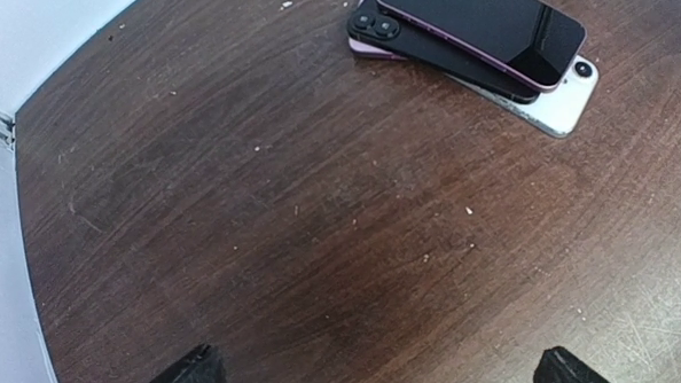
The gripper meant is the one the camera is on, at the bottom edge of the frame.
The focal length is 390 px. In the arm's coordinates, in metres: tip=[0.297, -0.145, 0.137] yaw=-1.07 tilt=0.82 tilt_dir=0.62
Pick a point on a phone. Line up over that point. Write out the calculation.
Phone: at (502, 25)
Going straight down, the gripper lands at: (410, 347)
Gap right in the picture ≈ 0.072 m
Gap up in the picture ≈ 0.200 m
Picture right, in the arm's axes = (cos(yaw), sin(yaw)) = (cos(-1.07), sin(-1.07)) = (0.480, -0.877)
Picture up, in the arm's axes = (-sin(yaw), cos(yaw)) = (0.877, 0.480)
Move = gap right · picture right + gap up · picture up = 0.072 · (0.480, -0.877) + 0.200 · (0.877, 0.480) = (0.210, 0.033) m
New position = tip + move = (0.297, -0.145) + (0.210, 0.033) = (0.507, -0.112) m
Distance to move = √(0.210² + 0.033²) = 0.213 m
Lined up before the move (within 0.02 m)? 0.213 ≥ 0.02, so no
